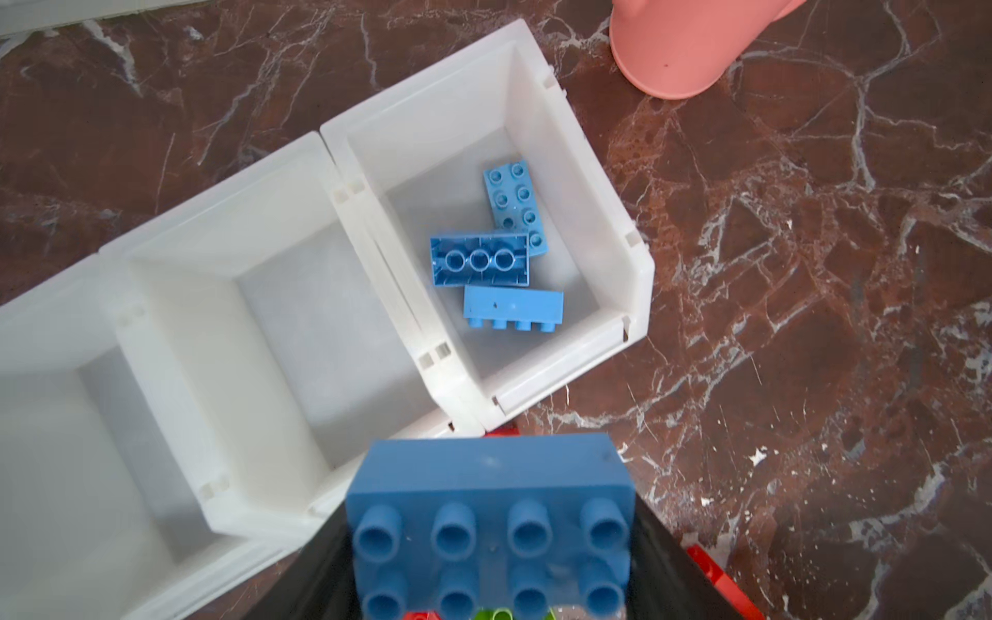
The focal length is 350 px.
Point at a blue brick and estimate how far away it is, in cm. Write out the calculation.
Pixel: (508, 179)
Opposite edges: (494, 217), (537, 206)
Size in pixels = √((537 - 494)² + (217 - 206)²) = 44 px
Real size ≈ 3.1 cm
Depth = focal length × real size / size in pixels = 350 × 3.1 / 44 = 24.7 cm
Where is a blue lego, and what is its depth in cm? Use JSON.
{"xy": [487, 524], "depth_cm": 7.2}
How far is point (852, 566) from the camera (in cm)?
25.7
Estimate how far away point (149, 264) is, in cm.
18.1
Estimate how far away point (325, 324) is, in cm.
24.7
